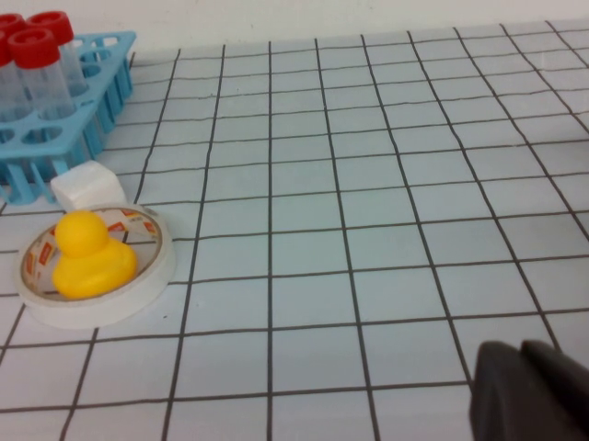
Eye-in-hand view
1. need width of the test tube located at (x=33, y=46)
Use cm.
Roughly 2.3 cm.
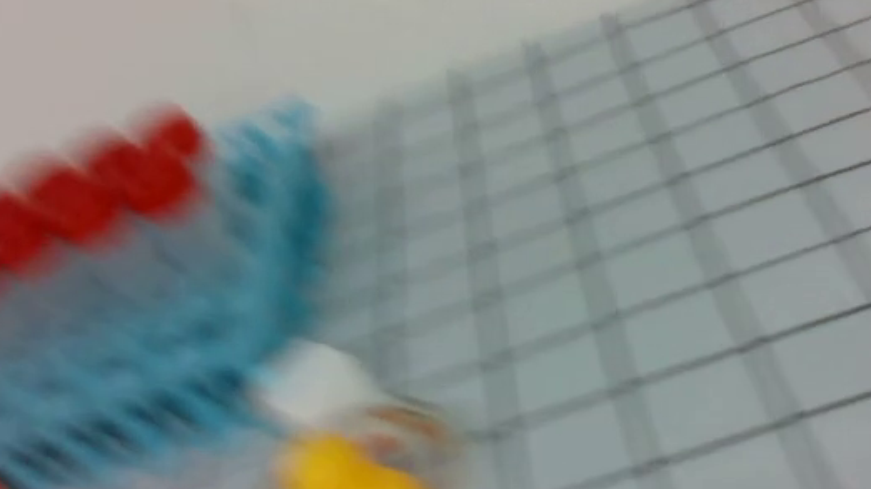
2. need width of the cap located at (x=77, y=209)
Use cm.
Roughly 2.2 cm.
